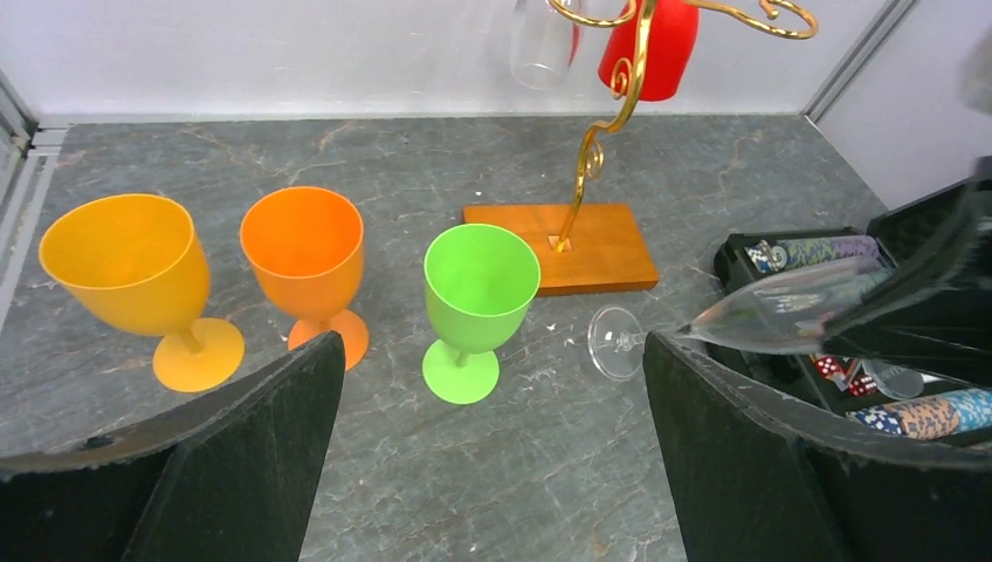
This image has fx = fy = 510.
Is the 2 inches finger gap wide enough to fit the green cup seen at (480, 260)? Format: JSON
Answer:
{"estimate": false}
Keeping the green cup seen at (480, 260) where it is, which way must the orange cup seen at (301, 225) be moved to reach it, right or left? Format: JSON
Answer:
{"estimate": "right"}
